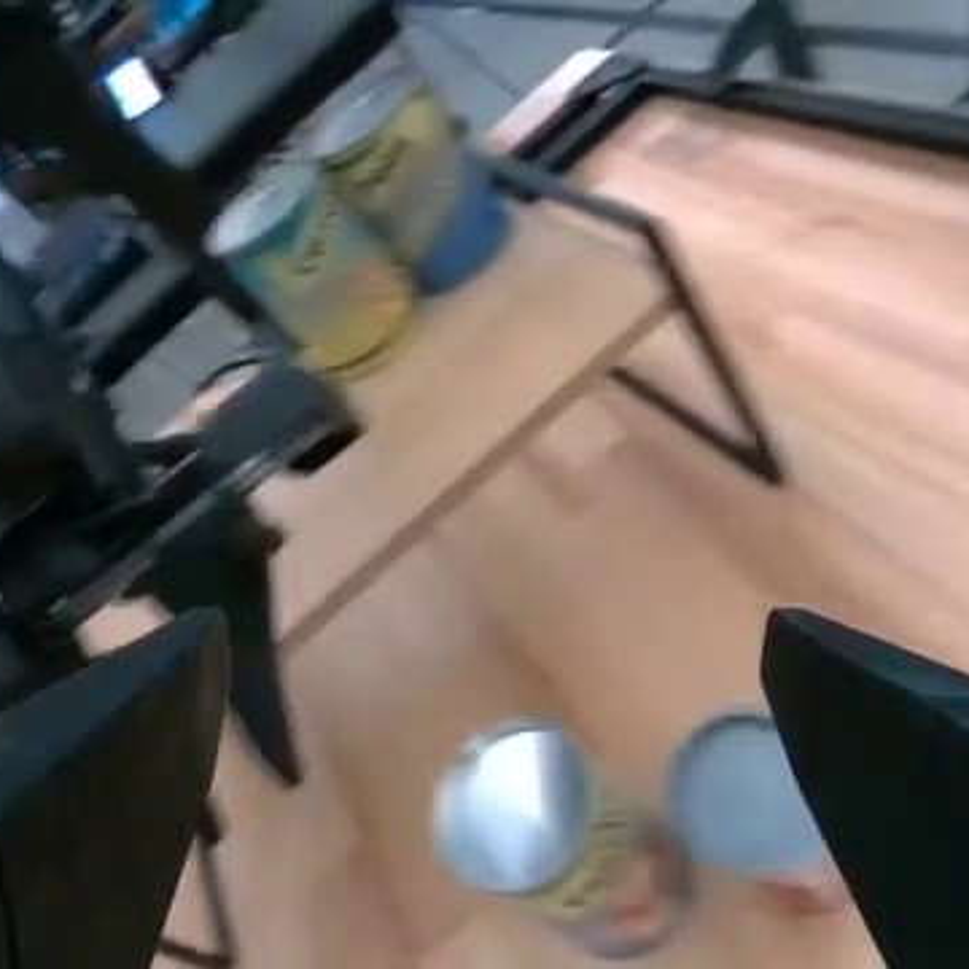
What's the left-right and up-down distance between where the gripper is pointing and the blue-lidded can at pixel (407, 173)? In centimeters, please. Reply in plain English. In the plane normal to the approach direction, the tool must move to align with the blue-lidded can at pixel (407, 173) by 2.0 centimetres to the left and 5.0 centimetres up.
How far must the jaws travel forward to reach the level of the blue-lidded can at pixel (407, 173)? In centimeters, please. Reply in plain English. The blue-lidded can at pixel (407, 173) lies ahead of the gripper tips, along the gripper axis, by 36.2 centimetres.
